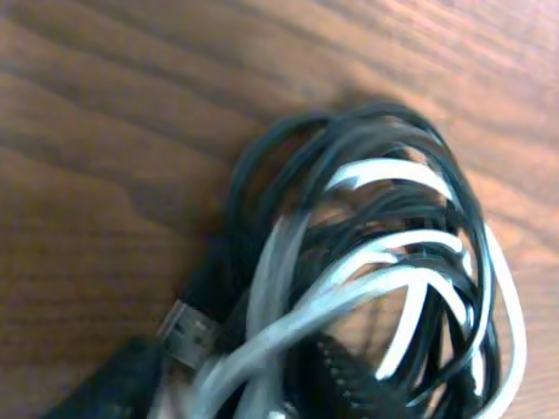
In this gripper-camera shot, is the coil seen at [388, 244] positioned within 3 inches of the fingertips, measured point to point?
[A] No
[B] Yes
B
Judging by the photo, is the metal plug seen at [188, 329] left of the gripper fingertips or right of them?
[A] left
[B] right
A
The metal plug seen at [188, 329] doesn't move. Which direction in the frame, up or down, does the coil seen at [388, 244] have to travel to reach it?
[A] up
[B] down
B
